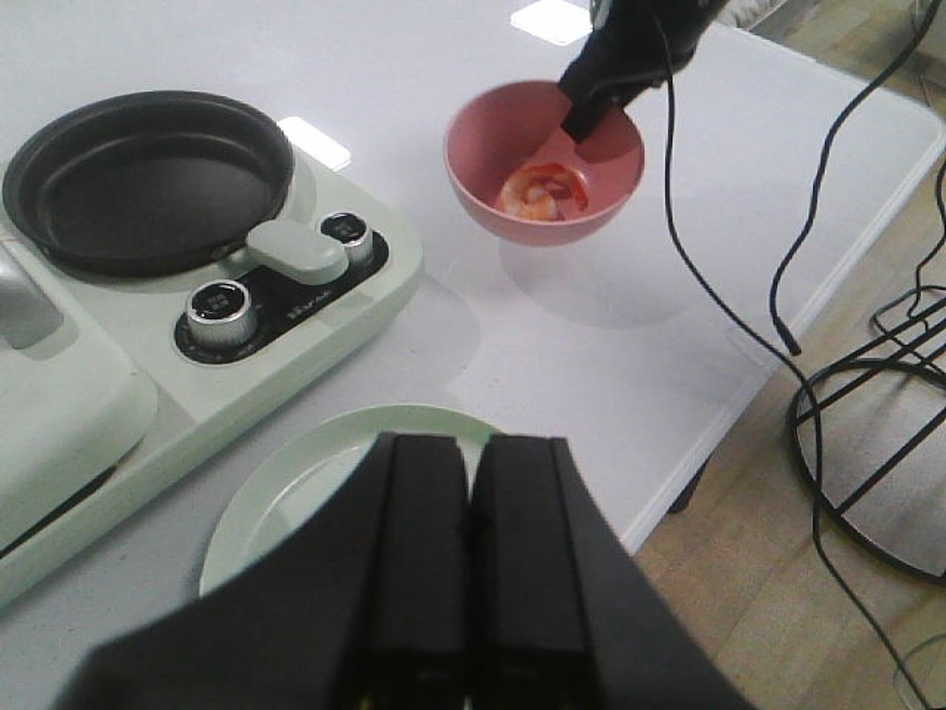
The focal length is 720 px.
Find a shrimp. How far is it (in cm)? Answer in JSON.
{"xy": [534, 191], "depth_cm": 51.7}
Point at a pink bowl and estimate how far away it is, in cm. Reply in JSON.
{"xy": [497, 132], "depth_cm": 50.6}
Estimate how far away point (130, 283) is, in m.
0.41
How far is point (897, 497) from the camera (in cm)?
135.5
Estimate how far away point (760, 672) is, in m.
1.12
